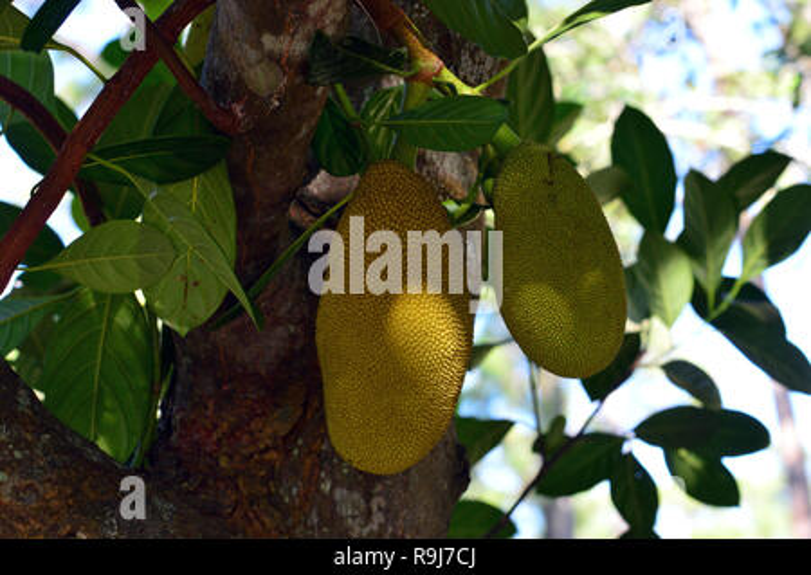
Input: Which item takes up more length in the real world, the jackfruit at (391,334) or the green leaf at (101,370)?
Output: The jackfruit is larger.
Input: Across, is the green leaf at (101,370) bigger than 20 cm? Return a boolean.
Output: False
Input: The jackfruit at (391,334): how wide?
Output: That'd be about 15 cm.
